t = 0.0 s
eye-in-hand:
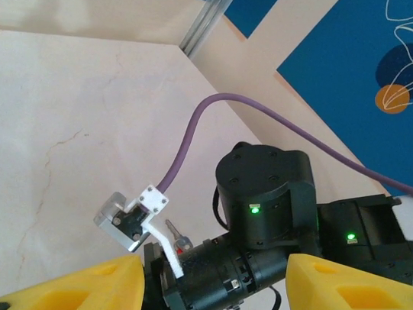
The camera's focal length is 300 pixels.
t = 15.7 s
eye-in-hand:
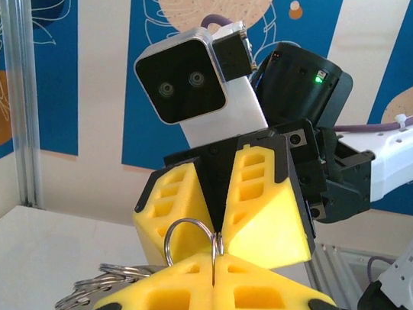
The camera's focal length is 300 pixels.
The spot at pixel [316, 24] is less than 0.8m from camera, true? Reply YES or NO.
YES
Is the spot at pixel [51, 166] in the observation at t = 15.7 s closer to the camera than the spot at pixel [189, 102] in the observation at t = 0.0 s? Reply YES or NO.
NO
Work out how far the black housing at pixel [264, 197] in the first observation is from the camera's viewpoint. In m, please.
About 0.194m
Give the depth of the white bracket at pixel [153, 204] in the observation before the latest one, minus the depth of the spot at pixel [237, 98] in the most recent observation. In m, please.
0.037m
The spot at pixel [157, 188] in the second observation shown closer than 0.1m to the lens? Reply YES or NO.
NO
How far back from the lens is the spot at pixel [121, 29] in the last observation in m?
About 0.636m
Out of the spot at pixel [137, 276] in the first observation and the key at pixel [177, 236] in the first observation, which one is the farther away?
The key at pixel [177, 236] in the first observation
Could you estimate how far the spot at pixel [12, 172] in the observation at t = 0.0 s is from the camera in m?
About 0.341m
